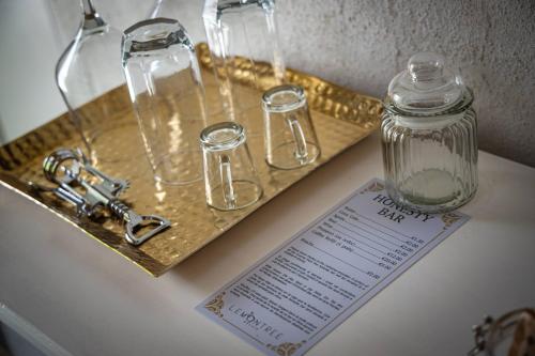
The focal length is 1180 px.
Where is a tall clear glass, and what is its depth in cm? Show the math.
Location: (167, 97)
Edge pixels: (152, 20), (182, 183)
Apparent size = sqrt((182 - 152)^2 + (183 - 20)^2) = 166 px
Physical size ≈ 14.2 cm
Depth = focal length * physical size / apparent size = 1180 * 14.2 / 166 = 100.9 cm
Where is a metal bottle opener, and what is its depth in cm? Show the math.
Location: (95, 192)
Edge pixels: (45, 158), (156, 233)
Apparent size = sqrt((156 - 45)^2 + (233 - 158)^2) = 134 px
Physical size ≈ 11.2 cm
Depth = focal length * physical size / apparent size = 1180 * 11.2 / 134 = 98.6 cm
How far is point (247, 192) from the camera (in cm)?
95.3
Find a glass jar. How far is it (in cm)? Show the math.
Location: (430, 138)
Edge pixels: (424, 52), (432, 211)
Apparent size = sqrt((432 - 424)^2 + (211 - 52)^2) = 159 px
Physical size ≈ 12.0 cm
Depth = focal length * physical size / apparent size = 1180 * 12.0 / 159 = 89.1 cm
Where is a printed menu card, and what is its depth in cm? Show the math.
Location: (327, 272)
Edge pixels: (229, 329), (456, 212)
Apparent size = sqrt((456 - 229)^2 + (329 - 212)^2) = 255 px
Physical size ≈ 18.7 cm
Depth = focal length * physical size / apparent size = 1180 * 18.7 / 255 = 86.5 cm
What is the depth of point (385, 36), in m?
0.981
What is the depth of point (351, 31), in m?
1.012
